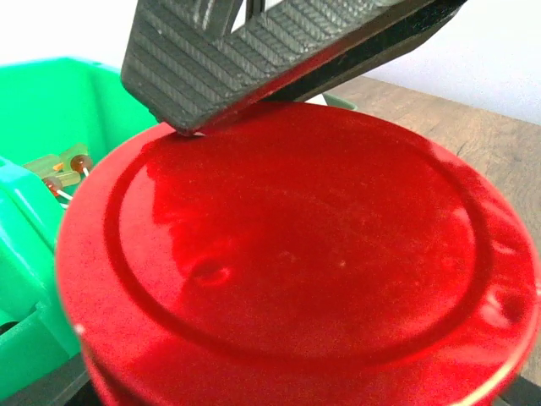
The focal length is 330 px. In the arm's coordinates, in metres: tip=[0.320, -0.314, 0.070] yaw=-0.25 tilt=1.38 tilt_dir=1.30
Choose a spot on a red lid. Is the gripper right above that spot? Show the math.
Red lid: at (324, 247)
Where the gripper would land: (276, 326)
Gap right in the image ≈ -0.001 m
Gap up in the image ≈ -0.023 m (measured in the arm's xy plane; from this camera angle, the point appears above the landing spot)
Image right, in the arm's axes = (cos(yaw), sin(yaw)) = (cos(-0.25), sin(-0.25)) = (0.969, -0.247)
Image up, in the arm's axes = (-sin(yaw), cos(yaw)) = (0.247, 0.969)
Move = gap right × image right + gap up × image up = -0.001 × (0.969, -0.247) + (-0.023) × (0.247, 0.969) = (-0.007, -0.022) m
Goal = tip + move = (0.320, -0.314) + (-0.007, -0.022) = (0.313, -0.336) m
Distance to move = √((-0.007)² + (-0.022)²) = 0.023 m
Lined up (within 0.02 m)? 0.023 ≥ 0.02, so no
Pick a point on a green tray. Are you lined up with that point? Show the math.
Green tray: at (59, 103)
Where the gripper would land: (276, 326)
Gap right in the image ≈ -0.158 m
Gap up in the image ≈ 0.181 m
Image right, in the arm's axes = (cos(yaw), sin(yaw)) = (cos(-0.25), sin(-0.25)) = (0.969, -0.247)
Image up, in the arm's axes = (-sin(yaw), cos(yaw)) = (0.247, 0.969)
Move = gap right × image right + gap up × image up = -0.158 × (0.969, -0.247) + 0.181 × (0.247, 0.969) = (-0.108, 0.214) m
Goal = tip + move = (0.320, -0.314) + (-0.108, 0.214) = (0.212, -0.100) m
Distance to move = √((-0.108)² + 0.214²) = 0.240 m
Lined up (within 0.02 m)? 0.240 ≥ 0.02, so no
